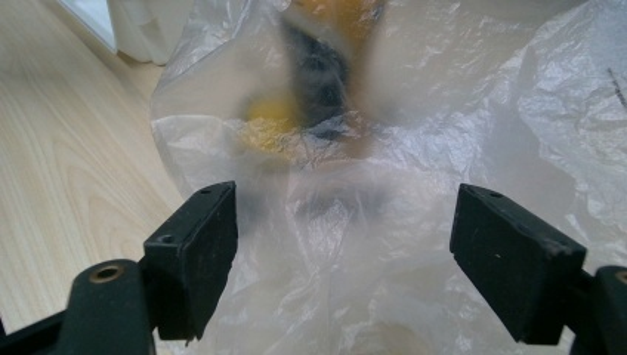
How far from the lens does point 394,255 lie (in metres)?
0.195

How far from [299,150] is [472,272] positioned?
0.168 meters

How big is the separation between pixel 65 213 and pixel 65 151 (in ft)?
0.218

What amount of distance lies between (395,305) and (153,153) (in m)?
0.212

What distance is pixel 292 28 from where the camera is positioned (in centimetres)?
16.4

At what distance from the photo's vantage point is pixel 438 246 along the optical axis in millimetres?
197

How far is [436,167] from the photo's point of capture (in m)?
0.235

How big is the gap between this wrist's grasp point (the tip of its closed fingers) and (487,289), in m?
0.052

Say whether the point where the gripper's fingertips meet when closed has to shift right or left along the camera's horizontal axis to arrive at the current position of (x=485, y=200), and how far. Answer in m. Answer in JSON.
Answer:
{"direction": "right", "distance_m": 0.040}

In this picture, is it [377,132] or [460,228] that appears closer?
[460,228]

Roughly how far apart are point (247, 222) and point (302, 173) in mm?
53

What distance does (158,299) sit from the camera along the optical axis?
0.066 m

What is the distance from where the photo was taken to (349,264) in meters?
0.192

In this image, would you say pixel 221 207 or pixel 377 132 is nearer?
pixel 221 207

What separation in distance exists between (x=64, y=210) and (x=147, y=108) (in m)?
0.113

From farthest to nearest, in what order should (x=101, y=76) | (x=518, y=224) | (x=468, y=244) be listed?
1. (x=101, y=76)
2. (x=468, y=244)
3. (x=518, y=224)

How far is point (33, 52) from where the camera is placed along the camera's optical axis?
35.6 cm

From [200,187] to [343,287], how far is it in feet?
0.406

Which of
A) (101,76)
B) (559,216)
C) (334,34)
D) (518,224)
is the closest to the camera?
(518,224)

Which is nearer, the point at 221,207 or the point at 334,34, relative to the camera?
the point at 221,207

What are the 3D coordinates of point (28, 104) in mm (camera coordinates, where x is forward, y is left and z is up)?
(299, 266, 68)

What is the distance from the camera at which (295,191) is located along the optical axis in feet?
0.736

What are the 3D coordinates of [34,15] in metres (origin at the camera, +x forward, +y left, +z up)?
(0.414, 0.360, 0.209)

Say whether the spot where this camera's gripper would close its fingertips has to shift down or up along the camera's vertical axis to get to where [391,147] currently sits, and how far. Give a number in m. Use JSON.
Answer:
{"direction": "up", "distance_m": 0.029}

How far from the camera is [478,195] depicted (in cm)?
9.3

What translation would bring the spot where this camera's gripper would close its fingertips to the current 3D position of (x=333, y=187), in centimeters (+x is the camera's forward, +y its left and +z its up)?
(11.3, -0.6, 0.0)

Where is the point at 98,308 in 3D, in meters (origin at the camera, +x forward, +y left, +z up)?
(0.051, 0.034, -0.021)
